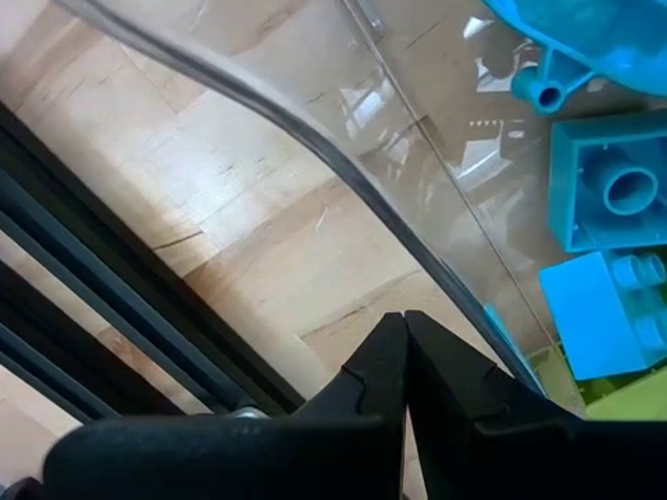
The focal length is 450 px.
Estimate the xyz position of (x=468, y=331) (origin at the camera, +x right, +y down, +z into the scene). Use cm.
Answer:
(5.1, 3.1, 16.5)

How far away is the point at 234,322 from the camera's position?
177mm

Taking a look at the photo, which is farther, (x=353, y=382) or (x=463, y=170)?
(x=463, y=170)

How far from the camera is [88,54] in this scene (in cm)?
13.4

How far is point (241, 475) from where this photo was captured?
3.5cm

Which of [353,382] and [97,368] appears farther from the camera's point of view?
[97,368]

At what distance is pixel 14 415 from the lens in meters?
0.222

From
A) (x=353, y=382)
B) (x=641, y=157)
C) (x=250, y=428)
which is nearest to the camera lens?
(x=250, y=428)

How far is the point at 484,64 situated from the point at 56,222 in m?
0.144

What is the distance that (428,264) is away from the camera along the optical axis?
153 mm

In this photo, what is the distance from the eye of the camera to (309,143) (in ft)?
0.452

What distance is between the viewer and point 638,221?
118 mm

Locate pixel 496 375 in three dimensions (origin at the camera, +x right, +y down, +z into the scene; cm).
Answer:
(2.6, 2.0, 6.9)

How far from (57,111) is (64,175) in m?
0.021

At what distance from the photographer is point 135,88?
0.448 ft

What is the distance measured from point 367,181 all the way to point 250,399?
0.105m

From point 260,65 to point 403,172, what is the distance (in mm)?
52
